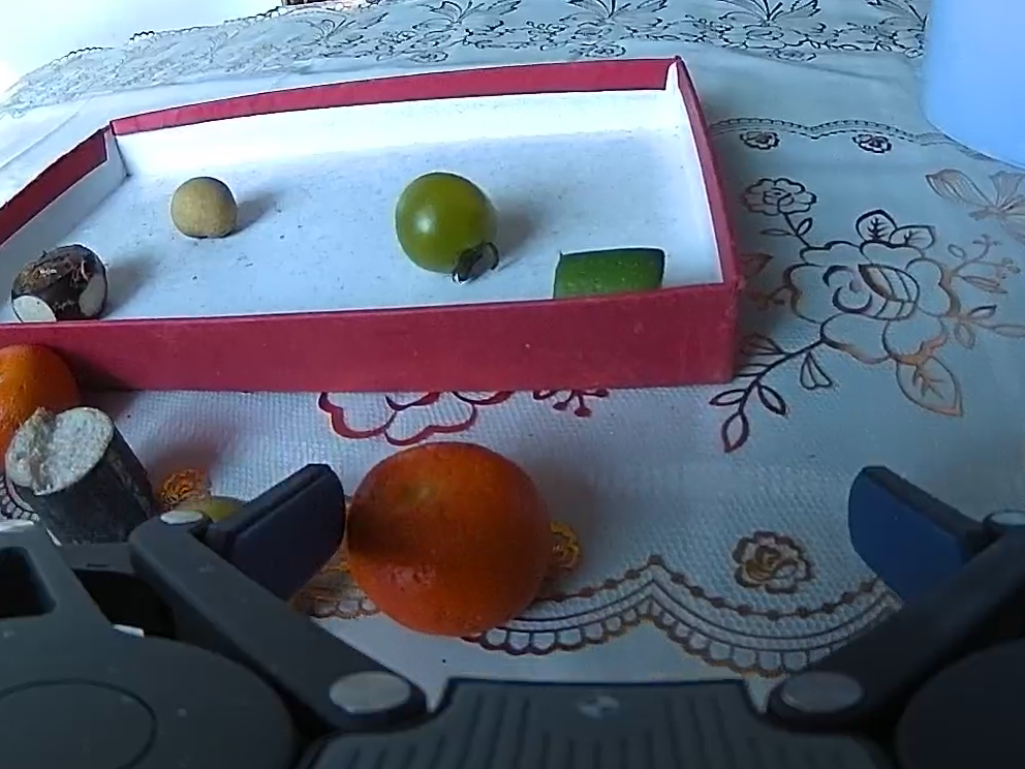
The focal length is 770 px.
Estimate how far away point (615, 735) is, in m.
0.05
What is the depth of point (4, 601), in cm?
6.3
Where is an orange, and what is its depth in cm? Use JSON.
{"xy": [443, 526], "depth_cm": 14.2}
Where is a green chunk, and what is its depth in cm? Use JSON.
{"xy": [598, 270], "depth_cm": 20.8}
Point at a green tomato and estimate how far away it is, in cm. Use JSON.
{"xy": [443, 219], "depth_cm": 24.9}
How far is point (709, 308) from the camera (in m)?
0.20
